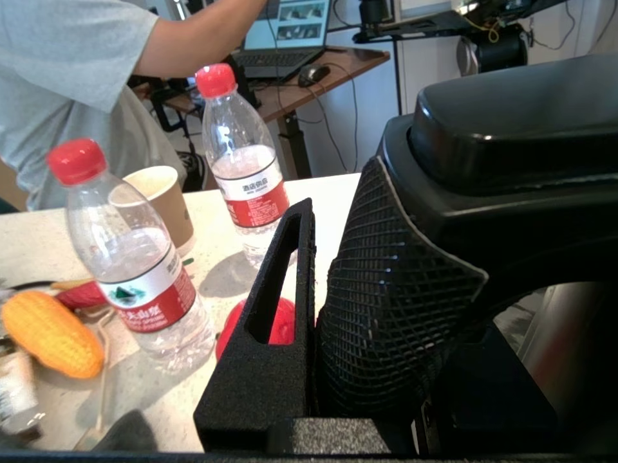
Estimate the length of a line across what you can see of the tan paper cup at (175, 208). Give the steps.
True span: about 9.3 cm
Edges: (145, 168), (193, 232)
Apparent span = sqrt((193 - 145)^2 + (232 - 168)^2) = 80 px
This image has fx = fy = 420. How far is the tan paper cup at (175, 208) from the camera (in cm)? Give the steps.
Depth = focal length * true span / apparent span = 420 * 9.3 / 80 = 48.8 cm
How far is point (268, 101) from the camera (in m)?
1.074
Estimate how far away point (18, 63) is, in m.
0.637
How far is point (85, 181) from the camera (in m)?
0.270
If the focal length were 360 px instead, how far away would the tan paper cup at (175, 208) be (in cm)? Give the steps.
Depth = focal length * true span / apparent span = 360 * 9.3 / 80 = 41.9 cm
